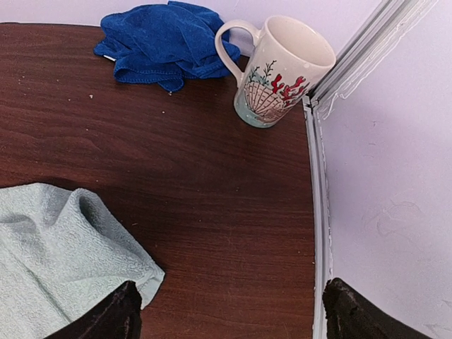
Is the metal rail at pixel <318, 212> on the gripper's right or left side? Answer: To reach the metal rail at pixel <318, 212>, the hand has to go right.
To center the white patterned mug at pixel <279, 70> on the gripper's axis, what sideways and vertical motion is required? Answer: Aligning the claw with the white patterned mug at pixel <279, 70> in gripper coordinates takes 5 cm to the right and 9 cm up.
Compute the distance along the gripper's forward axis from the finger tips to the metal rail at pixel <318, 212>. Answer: Projected onto the approach axis, the distance from the fingertips to the metal rail at pixel <318, 212> comes to 20 cm.
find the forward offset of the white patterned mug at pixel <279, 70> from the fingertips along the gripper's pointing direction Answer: The fingertips would draw even with the white patterned mug at pixel <279, 70> after a forward move of 20 cm.
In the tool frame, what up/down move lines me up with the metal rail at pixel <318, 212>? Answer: The up/down move of the end effector in its own frame that lines it up with the metal rail at pixel <318, 212> is 10 cm down.
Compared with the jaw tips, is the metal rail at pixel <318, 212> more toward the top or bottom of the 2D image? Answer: The metal rail at pixel <318, 212> is closer to the top edge than the jaw tips.
